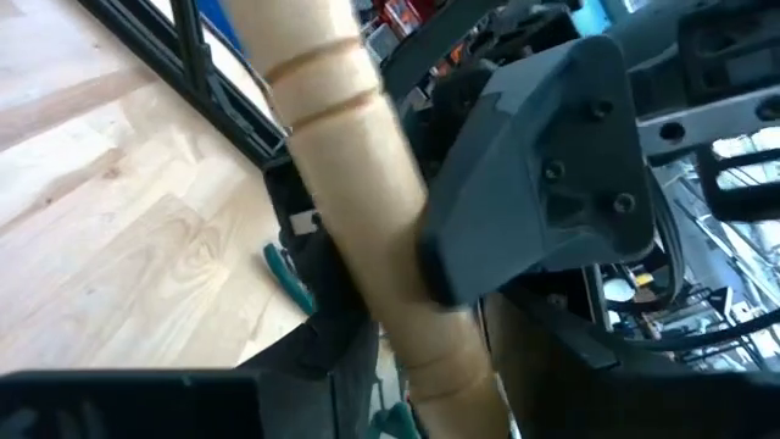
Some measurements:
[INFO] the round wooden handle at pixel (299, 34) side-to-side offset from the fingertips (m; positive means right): -0.02
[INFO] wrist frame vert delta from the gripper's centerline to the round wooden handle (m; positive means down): -0.06
